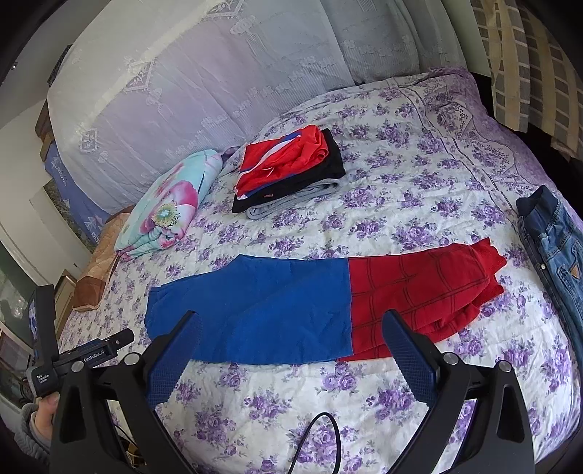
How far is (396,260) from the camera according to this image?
304 mm

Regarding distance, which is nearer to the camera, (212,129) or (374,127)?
(374,127)

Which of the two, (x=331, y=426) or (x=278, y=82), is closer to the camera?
(x=331, y=426)

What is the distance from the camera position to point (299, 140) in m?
0.457

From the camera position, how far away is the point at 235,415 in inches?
9.44

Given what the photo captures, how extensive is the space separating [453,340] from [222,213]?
2.070ft

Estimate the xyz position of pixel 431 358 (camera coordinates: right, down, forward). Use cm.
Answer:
(5.3, 4.2, 6.6)

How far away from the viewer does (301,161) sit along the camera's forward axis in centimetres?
43.2

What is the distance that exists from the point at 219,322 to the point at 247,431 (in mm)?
190

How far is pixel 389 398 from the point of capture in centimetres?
19.4

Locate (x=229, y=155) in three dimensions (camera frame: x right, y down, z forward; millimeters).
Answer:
(-264, -386, 846)

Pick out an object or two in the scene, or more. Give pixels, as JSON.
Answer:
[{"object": "cable", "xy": [338, 437]}]

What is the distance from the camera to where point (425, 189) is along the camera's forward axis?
37.9 cm

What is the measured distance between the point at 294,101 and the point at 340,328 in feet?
2.272

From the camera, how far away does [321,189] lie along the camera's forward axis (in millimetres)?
510

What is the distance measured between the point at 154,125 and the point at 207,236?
1.964 ft

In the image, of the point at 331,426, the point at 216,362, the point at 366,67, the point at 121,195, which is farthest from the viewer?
the point at 121,195

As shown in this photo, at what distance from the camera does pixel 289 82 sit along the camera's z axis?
1.889ft
